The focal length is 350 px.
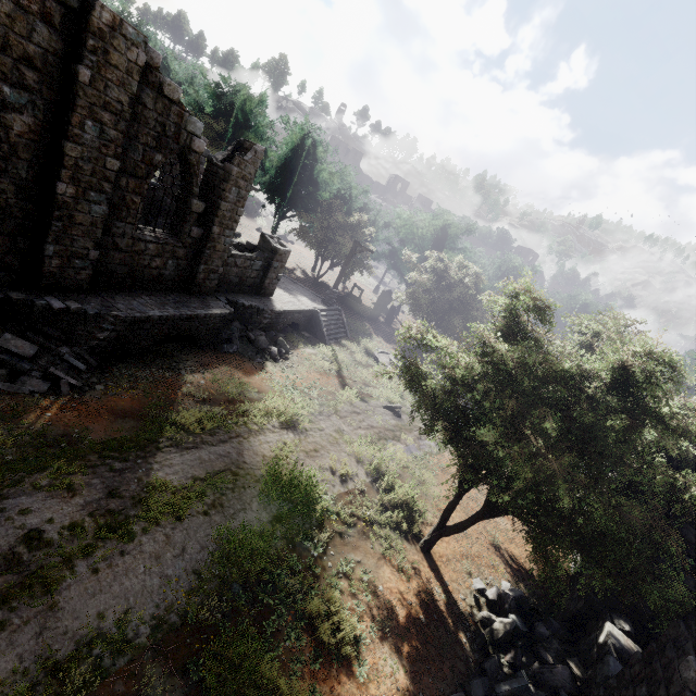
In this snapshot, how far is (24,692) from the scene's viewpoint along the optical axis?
13.9 ft

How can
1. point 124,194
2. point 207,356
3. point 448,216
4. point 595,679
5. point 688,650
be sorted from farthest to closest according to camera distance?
point 448,216 > point 207,356 > point 124,194 > point 595,679 > point 688,650

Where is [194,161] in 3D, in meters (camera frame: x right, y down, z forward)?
(-5.23, -6.33, 11.82)

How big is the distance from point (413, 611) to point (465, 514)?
17.6ft

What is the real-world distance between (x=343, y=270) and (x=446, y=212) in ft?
70.6

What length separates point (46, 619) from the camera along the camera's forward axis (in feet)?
16.1

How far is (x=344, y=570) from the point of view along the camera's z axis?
8.02 m

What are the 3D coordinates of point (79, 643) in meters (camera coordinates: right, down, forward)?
(-3.73, 4.11, 4.84)

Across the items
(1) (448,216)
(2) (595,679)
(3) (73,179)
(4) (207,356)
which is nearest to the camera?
(2) (595,679)

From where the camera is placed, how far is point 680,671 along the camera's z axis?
504 centimetres

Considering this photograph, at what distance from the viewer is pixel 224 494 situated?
824cm

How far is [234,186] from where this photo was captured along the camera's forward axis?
13453 millimetres

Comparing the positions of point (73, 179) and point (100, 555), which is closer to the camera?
point (100, 555)

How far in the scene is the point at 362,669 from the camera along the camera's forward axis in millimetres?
6344

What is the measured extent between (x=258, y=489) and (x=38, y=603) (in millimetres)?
4438

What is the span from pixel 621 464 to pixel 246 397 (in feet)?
35.8

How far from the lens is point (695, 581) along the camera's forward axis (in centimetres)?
815

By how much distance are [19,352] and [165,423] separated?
380 cm

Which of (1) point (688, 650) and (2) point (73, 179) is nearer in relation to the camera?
(1) point (688, 650)

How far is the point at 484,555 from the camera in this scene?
11.1m

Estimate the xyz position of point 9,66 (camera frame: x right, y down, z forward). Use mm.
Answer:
(-7019, -5825, 7211)

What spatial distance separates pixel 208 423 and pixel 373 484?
565 centimetres

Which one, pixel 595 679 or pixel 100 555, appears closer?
pixel 100 555
